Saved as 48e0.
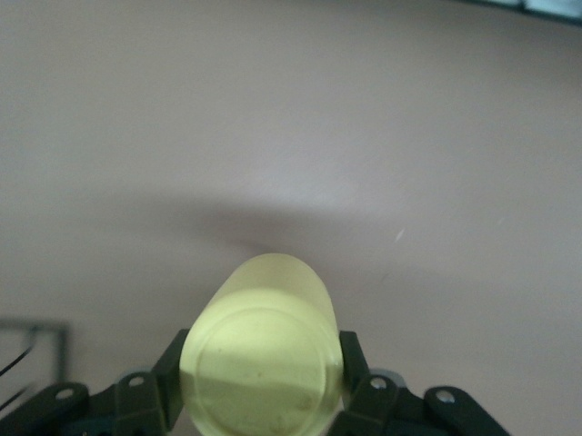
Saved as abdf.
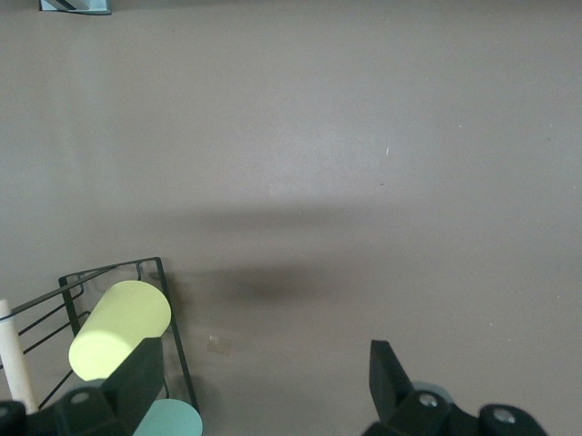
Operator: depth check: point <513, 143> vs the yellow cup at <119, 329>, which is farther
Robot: point <513, 143>
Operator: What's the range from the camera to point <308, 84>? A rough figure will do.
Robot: approximately 42 cm
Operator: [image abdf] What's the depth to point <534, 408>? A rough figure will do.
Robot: approximately 46 cm
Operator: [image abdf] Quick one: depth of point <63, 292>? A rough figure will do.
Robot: approximately 45 cm
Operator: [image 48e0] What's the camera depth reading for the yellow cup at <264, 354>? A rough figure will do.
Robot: approximately 12 cm
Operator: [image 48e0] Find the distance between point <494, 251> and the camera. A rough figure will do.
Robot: approximately 32 cm
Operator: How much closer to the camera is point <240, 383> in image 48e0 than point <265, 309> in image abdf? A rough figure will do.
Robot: 33 cm
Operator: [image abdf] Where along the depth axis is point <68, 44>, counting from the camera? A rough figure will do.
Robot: approximately 42 cm
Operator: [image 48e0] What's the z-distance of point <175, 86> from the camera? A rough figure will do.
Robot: approximately 30 cm
